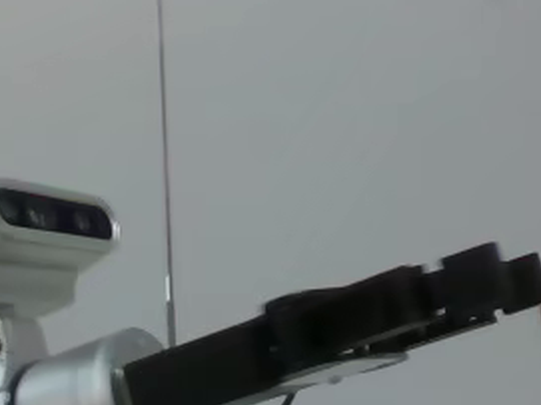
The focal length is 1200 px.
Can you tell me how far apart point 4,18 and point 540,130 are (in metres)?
0.361

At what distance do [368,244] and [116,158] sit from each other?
17.5 centimetres

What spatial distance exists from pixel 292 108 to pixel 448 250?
0.142m

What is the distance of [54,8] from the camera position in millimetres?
777

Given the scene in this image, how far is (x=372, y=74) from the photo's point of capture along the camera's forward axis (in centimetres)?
80.8

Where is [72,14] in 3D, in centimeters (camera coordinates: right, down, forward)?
(-12.6, -12.0, 77.8)

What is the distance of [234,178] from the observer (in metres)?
0.790

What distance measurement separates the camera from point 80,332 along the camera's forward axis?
77.2 cm

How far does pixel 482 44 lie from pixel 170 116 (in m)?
0.217

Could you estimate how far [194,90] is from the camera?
78.9cm

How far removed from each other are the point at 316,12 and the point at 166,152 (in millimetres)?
137

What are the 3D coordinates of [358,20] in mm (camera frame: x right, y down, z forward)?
(59, -121, 808)

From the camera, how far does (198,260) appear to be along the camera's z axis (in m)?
0.784

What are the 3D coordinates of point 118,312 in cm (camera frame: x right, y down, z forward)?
(-9.8, 7.1, 77.5)

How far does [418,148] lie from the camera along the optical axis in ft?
2.659

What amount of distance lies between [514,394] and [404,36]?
25.2 centimetres

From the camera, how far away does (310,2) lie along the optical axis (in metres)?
0.804

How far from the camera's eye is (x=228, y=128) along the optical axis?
0.791 m
